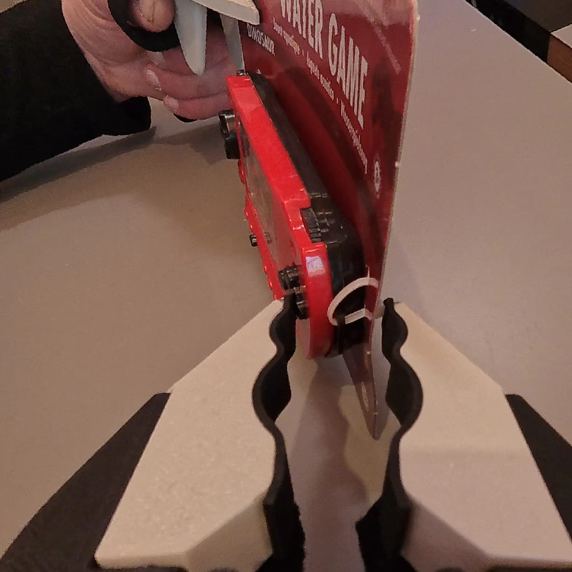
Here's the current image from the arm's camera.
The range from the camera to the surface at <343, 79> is 13 centimetres.
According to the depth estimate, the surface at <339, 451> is 18 centimetres from the camera.
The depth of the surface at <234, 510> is 7 centimetres.
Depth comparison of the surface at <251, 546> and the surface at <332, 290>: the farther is the surface at <332, 290>.
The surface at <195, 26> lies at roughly 26 centimetres from the camera.
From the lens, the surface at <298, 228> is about 14 centimetres away.
